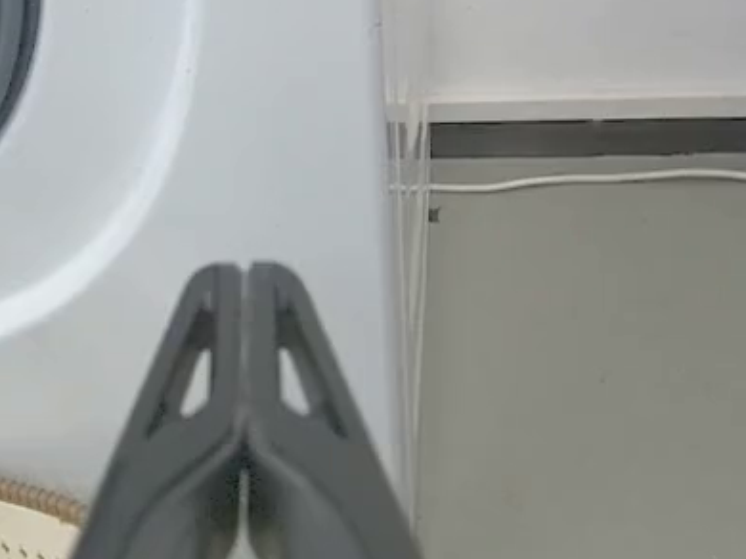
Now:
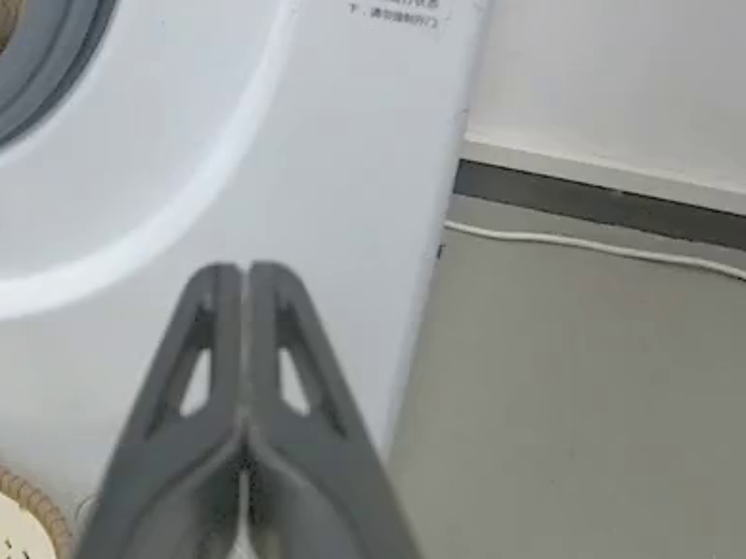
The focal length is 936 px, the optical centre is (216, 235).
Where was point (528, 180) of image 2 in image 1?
[508, 130]
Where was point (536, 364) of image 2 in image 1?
[549, 302]
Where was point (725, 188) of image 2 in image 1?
[699, 96]
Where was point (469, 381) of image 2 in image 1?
[486, 332]
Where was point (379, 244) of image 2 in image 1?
[332, 176]
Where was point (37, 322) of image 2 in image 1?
[36, 333]
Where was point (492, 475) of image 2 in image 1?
[526, 416]
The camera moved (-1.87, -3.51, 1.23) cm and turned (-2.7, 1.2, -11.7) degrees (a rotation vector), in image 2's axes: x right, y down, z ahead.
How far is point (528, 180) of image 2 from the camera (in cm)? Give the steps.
Same point in image 1: (508, 130)
Lens distortion: small
With the camera's turn undone = (508, 130) rotated by (2.7, -1.2, 11.7) degrees = (508, 146)
Disparity in y = 146 − 180 = -34 px
Pixels from centre = 146 − 235 = -89 px
Depth = (focal length × move down − pixels from centre × move ahead) / disparity = (936 × (-3.51) − (-89) × 1.23) / (-34) = (-3285.36 − (-109.47)) / (-34) = -3175.89 / (-34) = 93.4 cm
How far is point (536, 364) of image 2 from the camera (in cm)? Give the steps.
Same point in image 1: (549, 302)
Lens distortion: small
With the camera's turn undone = (549, 302) rotated by (2.7, -1.2, 11.7) degrees = (510, 321)
Disparity in y = 321 − 364 = -43 px
Pixels from centre = 321 − 235 = 86 px
Depth = (focal length × move down − pixels from centre × move ahead) / disparity = (936 × (-3.51) − 86 × 1.23) / (-43) = (-3285.36 − 105.78) / (-43) = -3391.14 / (-43) = 78.9 cm
